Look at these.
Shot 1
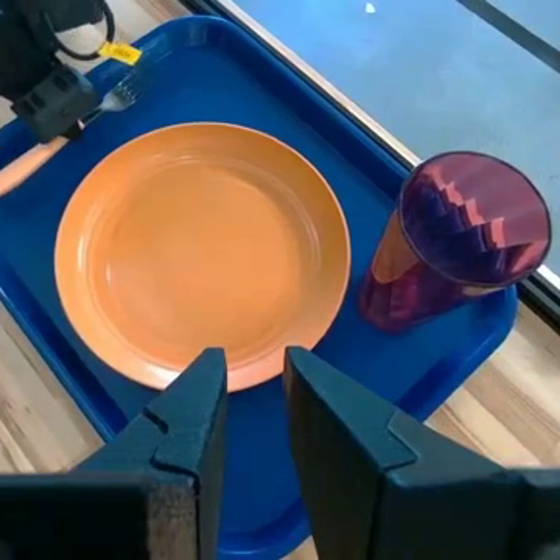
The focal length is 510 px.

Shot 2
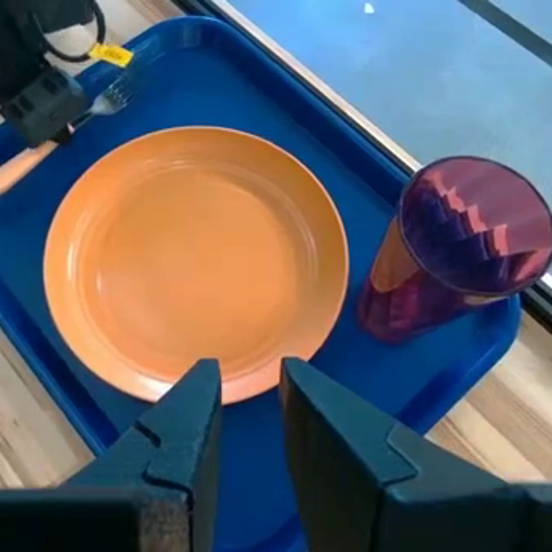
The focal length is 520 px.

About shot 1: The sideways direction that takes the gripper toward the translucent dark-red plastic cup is right.
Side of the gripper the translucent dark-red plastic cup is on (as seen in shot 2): right
